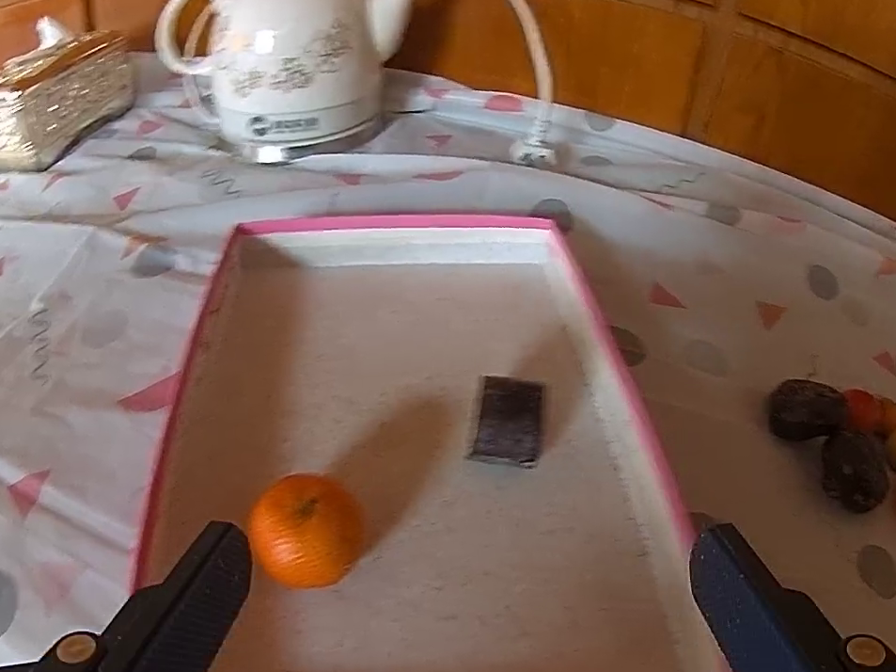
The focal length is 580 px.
the small dark block located at (x=508, y=420) span across: 0.025m
spatial distance the small dark block located at (x=508, y=420) to the pink tray located at (x=638, y=425): 0.055m
deeper object, the pink tray located at (x=638, y=425) vs the tissue box located at (x=47, y=112): The tissue box
the tissue box located at (x=47, y=112) → the white teapot located at (x=296, y=60) length: 0.276m
